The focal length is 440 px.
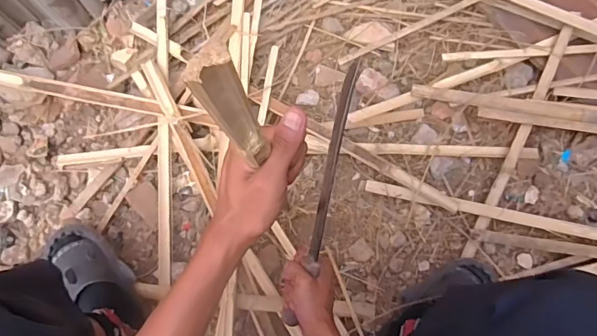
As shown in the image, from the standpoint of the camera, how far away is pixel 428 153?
946mm

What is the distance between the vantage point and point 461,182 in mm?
949

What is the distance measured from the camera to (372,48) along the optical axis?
997 millimetres

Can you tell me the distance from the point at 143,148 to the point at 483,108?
0.72 metres

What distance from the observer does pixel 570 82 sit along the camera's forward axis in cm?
91.3

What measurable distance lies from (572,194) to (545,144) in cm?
11.8

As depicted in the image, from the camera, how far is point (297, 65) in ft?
3.34

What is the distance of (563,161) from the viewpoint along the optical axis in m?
0.93

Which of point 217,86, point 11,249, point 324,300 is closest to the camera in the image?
point 217,86

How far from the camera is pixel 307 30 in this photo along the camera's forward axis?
101.9 cm

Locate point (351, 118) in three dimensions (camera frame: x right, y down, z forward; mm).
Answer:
(113, -105, 931)

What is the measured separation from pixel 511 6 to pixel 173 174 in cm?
81.7

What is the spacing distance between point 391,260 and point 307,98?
1.335 feet

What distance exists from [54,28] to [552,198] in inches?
45.90

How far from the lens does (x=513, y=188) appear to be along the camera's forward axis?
92.3 centimetres

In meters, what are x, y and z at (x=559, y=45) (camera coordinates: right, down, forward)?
(0.546, -0.255, 0.910)

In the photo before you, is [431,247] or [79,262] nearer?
[79,262]

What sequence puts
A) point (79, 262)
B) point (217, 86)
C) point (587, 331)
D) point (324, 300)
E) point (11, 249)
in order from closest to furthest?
point (217, 86)
point (587, 331)
point (324, 300)
point (79, 262)
point (11, 249)

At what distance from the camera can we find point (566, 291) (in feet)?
1.40

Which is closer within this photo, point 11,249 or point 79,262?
point 79,262

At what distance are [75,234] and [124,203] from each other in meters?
0.11

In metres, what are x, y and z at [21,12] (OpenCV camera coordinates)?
(-0.617, -0.347, 0.987)
